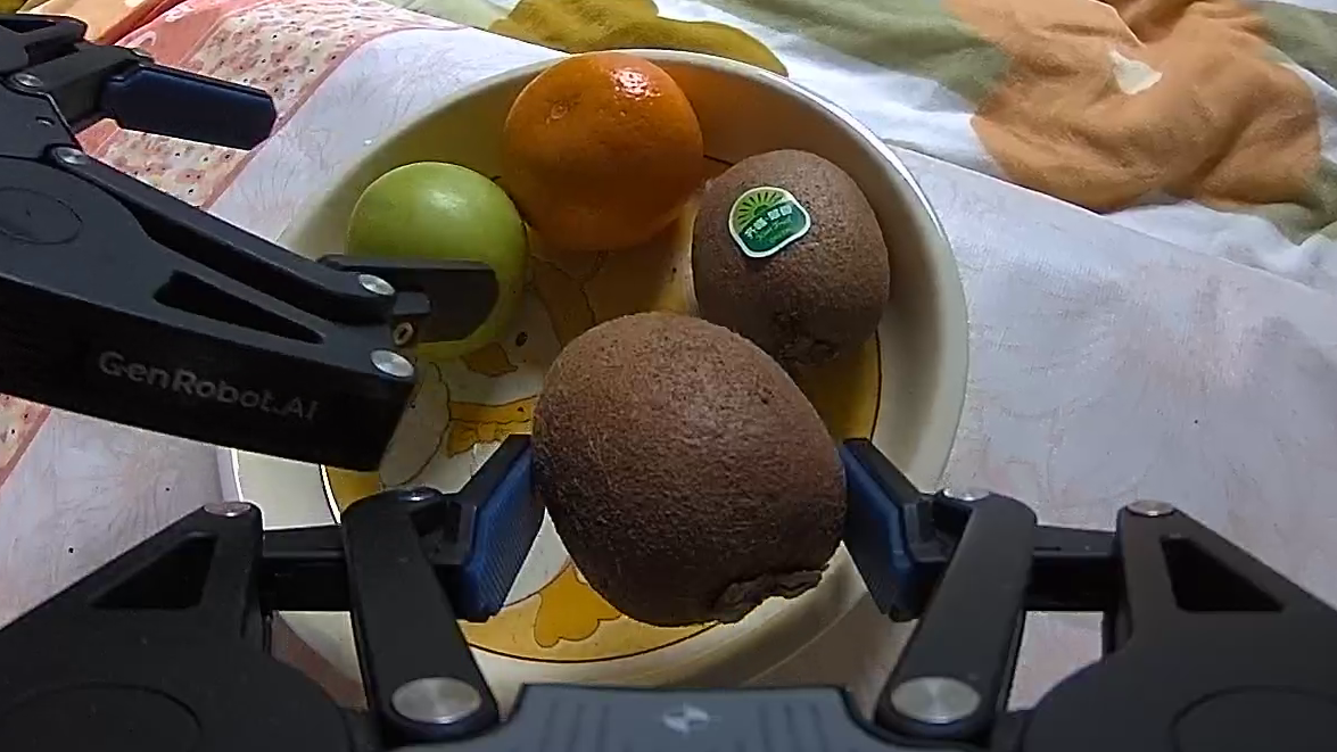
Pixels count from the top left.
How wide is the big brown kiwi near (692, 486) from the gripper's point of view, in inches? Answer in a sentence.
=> A grasp on the big brown kiwi near (692, 486) requires a jaw opening of about 1.7 inches.
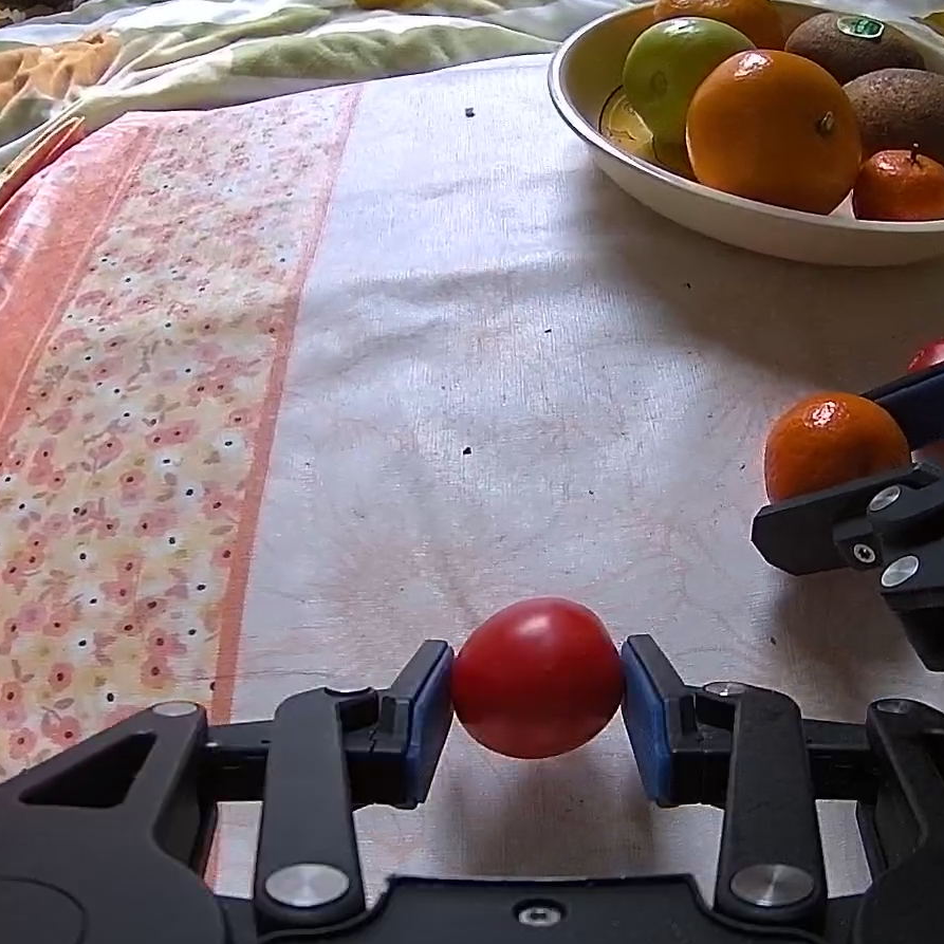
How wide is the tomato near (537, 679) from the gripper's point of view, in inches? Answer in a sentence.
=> A grasp on the tomato near (537, 679) requires a jaw opening of about 1.2 inches.
